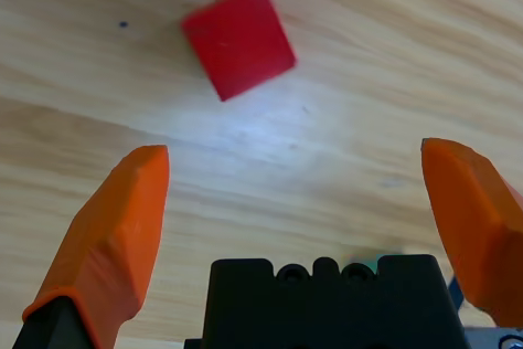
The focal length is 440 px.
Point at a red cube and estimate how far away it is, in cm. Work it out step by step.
Location: (237, 36)
Endpoints: (219, 0), (260, 82)
Apparent span = √((260 − 219)² + (82 − 0)²) = 92 px
Real span ≈ 4.0 cm
Depth = focal length × real span ÷ apparent span = 440 × 4.0 ÷ 92 = 19.1 cm
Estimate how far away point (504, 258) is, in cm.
9.7
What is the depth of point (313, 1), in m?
0.233
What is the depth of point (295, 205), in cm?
27.1
